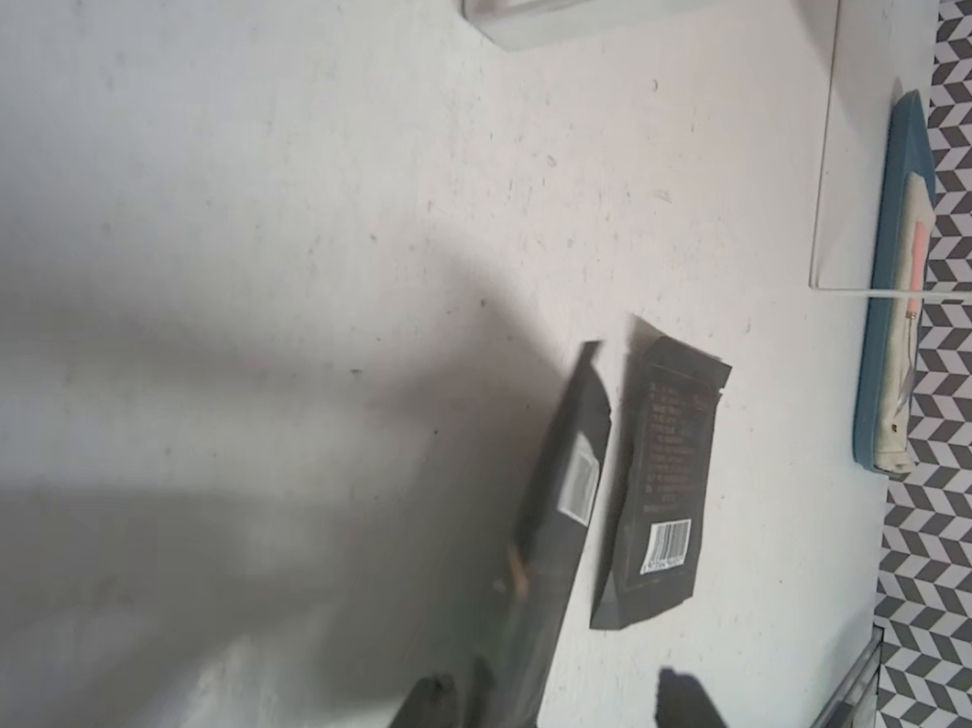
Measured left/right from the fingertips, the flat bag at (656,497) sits 0.046 m right.
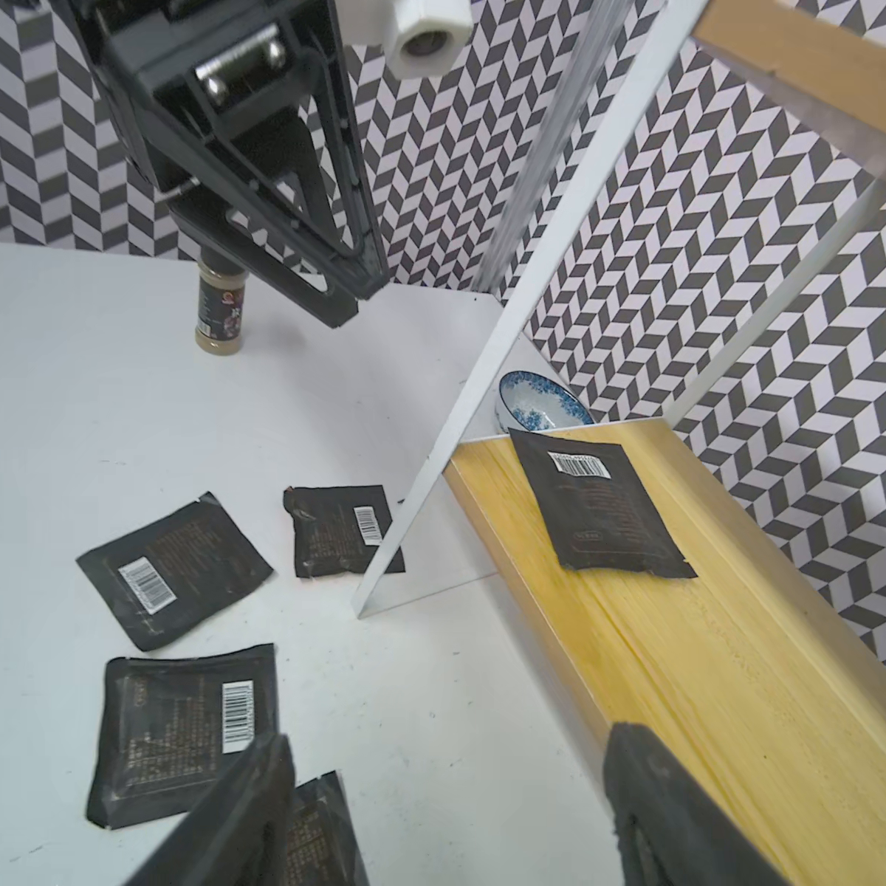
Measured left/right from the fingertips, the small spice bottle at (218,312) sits 0.183 m left.
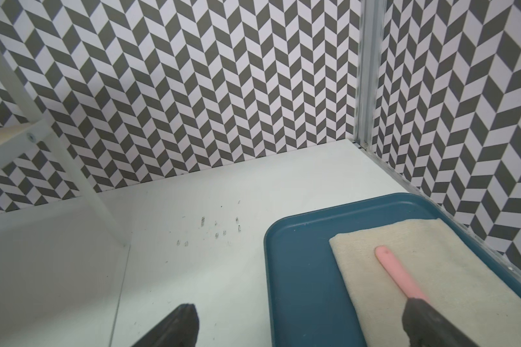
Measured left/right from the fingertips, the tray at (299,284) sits 0.010 m right.
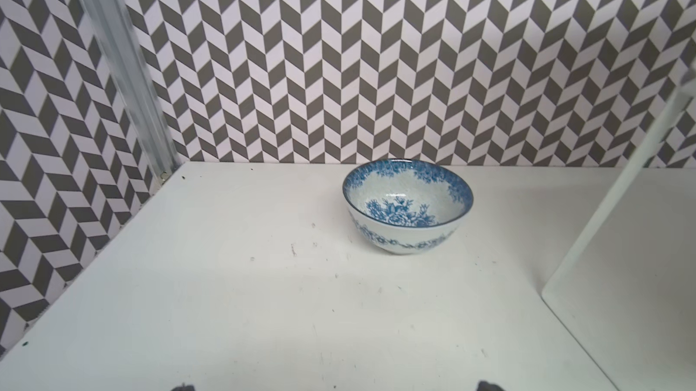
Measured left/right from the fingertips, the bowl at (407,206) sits 0.101 m right.
